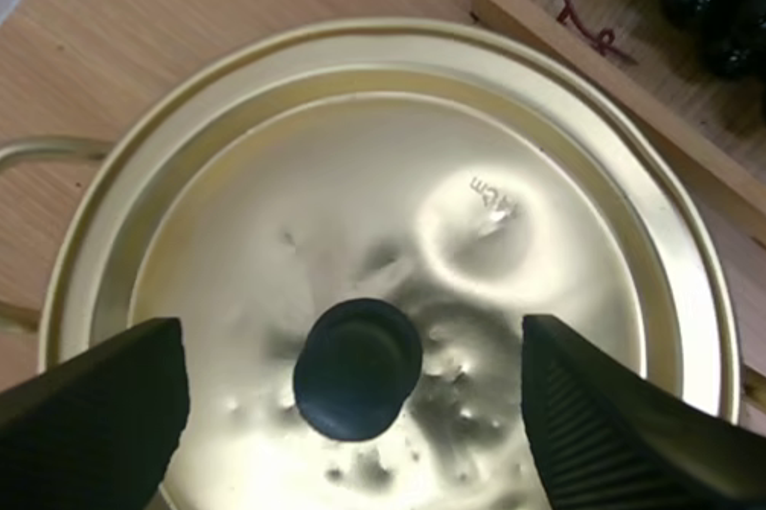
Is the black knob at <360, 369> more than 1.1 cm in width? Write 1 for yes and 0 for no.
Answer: 1
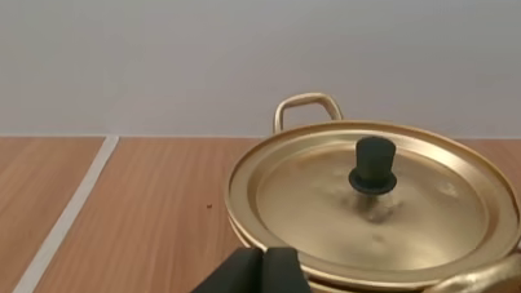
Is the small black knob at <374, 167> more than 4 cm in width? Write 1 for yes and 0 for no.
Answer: 0
